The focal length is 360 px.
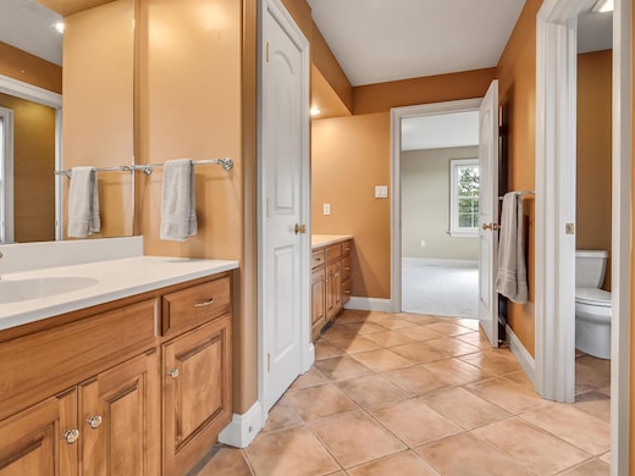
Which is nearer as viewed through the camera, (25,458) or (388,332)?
(25,458)

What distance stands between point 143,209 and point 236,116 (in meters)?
0.67

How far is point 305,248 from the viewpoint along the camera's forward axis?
90.0 inches

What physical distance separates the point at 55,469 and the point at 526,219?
2696mm

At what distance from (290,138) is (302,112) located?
29 cm

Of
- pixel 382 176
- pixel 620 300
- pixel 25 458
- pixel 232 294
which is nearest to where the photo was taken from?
pixel 25 458

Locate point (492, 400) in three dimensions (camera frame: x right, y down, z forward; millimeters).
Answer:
(943, 881, 2090)

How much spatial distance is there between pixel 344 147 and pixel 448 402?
8.88 ft

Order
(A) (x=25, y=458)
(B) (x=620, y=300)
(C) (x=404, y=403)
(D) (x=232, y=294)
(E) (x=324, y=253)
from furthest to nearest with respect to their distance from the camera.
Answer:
(E) (x=324, y=253)
(C) (x=404, y=403)
(D) (x=232, y=294)
(B) (x=620, y=300)
(A) (x=25, y=458)

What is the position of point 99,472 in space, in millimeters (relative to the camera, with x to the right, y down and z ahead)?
(-566, 606, 921)

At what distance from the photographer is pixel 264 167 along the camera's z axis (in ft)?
5.48

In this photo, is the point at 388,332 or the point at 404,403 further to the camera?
the point at 388,332

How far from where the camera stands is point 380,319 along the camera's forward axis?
11.9 feet

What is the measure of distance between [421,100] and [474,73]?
1.67 ft

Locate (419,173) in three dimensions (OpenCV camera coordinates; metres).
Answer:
(2.15, -1.39, 7.89)

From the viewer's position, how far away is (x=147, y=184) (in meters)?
1.70

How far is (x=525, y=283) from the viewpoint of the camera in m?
2.45

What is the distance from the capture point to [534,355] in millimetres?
2298

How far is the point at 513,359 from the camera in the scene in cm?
270

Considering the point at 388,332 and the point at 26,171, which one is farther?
the point at 388,332

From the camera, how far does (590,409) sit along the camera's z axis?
2032 mm

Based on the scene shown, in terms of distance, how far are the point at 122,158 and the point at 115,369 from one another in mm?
1091

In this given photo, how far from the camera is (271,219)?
180 centimetres
